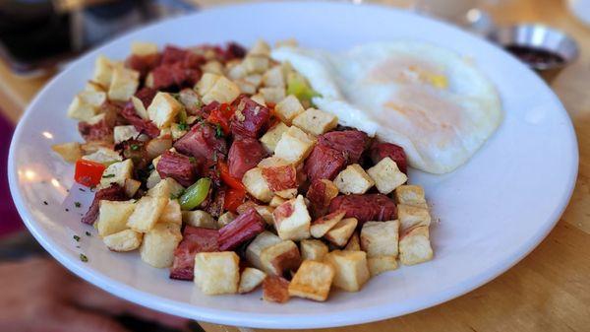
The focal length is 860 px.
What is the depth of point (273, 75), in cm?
46.7
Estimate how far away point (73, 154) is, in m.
0.430
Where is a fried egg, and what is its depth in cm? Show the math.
Position in the image: (405, 99)
Edge pixels: (273, 53), (496, 128)
Apparent size = sqrt((496 - 273)**2 + (128 - 53)**2) = 235 px
Actual size ~ 12.6 cm
Distance = focal length * actual size / apparent size = 860 * 12.6 / 235 = 46.1 cm
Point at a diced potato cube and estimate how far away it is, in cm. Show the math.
Position in the image: (349, 269)
Edge pixels: (334, 250), (362, 286)
Apparent size = sqrt((362 - 334)**2 + (286 - 250)**2) = 46 px
Actual size ~ 1.8 cm
Distance = focal length * actual size / apparent size = 860 * 1.8 / 46 = 33.7 cm
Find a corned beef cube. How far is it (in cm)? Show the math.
Position in the image: (366, 207)
Edge pixels: (329, 204), (396, 210)
Apparent size = sqrt((396 - 329)**2 + (210 - 204)**2) = 67 px
Actual size ~ 3.0 cm
Distance = focal length * actual size / apparent size = 860 * 3.0 / 67 = 38.5 cm
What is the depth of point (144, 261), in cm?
37.4
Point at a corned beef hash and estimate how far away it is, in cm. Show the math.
Position in the image: (239, 174)
Edge pixels: (68, 109), (431, 251)
Apparent size = sqrt((431 - 68)**2 + (251 - 109)**2) = 390 px
Actual size ~ 18.0 cm
Distance = focal length * actual size / apparent size = 860 * 18.0 / 390 = 39.7 cm
